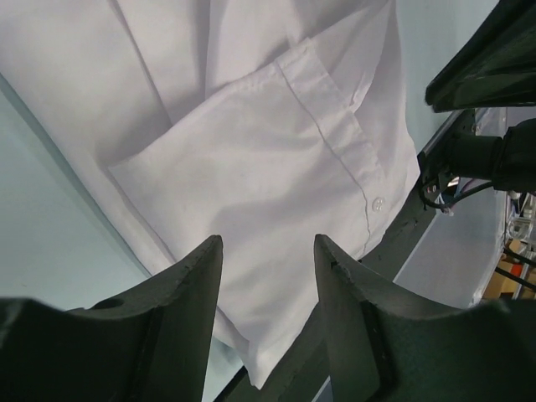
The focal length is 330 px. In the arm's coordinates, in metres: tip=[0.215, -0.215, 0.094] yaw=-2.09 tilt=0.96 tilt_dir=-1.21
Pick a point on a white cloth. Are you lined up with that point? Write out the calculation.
White cloth: pixel (296, 150)
Where the gripper would land if lowered vertically: (198, 218)
Gap right in the picture ~ 0.069 m
Gap up in the picture ~ 0.037 m
Picture right, in the arm's axes = (cos(yaw), sin(yaw)) = (cos(-2.09), sin(-2.09)) = (-0.496, -0.868)
Picture up, in the arm's axes = (-sin(yaw), cos(yaw)) = (0.868, -0.496)
Move = gap right * picture right + gap up * picture up = 0.069 * (-0.496, -0.868) + 0.037 * (0.868, -0.496) = (-0.002, -0.078) m
New position = tip + move = (0.215, -0.215) + (-0.002, -0.078) = (0.213, -0.293) m
Distance to move = sqrt((-0.002)**2 + (-0.078)**2) = 0.078 m
Lined up (within 0.02 m)? 0.078 >= 0.02, so no
